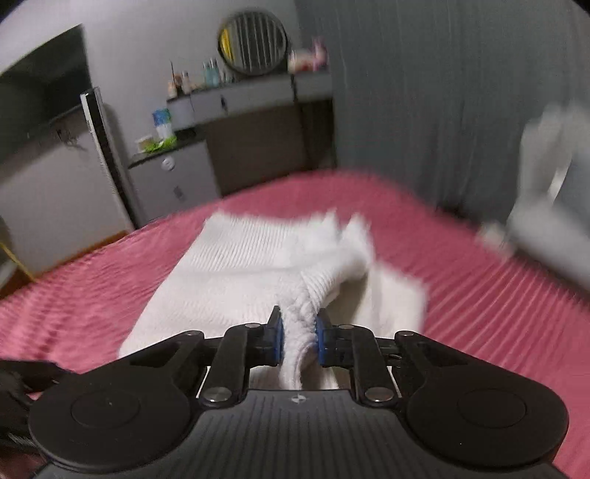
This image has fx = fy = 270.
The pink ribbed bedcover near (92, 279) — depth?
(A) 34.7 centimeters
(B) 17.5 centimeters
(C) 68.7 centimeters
A
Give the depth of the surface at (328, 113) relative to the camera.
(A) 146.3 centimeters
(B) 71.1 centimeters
A
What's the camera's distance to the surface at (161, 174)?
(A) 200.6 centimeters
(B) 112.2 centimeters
B
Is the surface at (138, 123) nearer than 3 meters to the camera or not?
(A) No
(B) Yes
B
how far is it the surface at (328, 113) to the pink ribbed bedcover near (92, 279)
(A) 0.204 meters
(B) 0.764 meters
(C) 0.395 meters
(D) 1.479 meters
D
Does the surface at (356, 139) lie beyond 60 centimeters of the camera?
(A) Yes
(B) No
A
